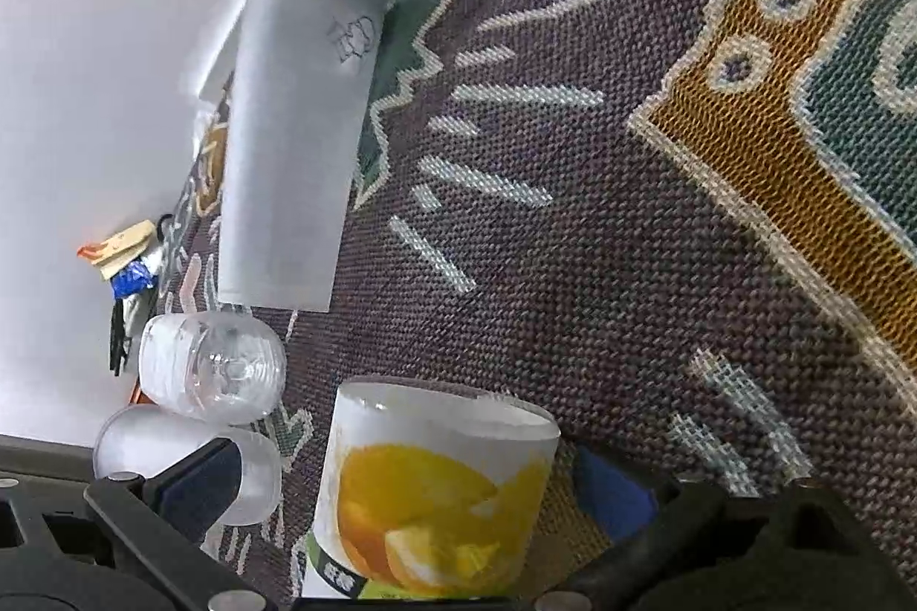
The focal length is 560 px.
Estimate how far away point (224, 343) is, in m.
0.273
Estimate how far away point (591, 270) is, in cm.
15.4
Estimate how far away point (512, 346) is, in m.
0.174
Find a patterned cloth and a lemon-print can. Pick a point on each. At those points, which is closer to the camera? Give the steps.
Patterned cloth: at (668, 175), depth ~ 13.7 cm
Lemon-print can: at (432, 484), depth ~ 10.8 cm
Compare the depths: 10.8 < 13.7
Closer: lemon-print can
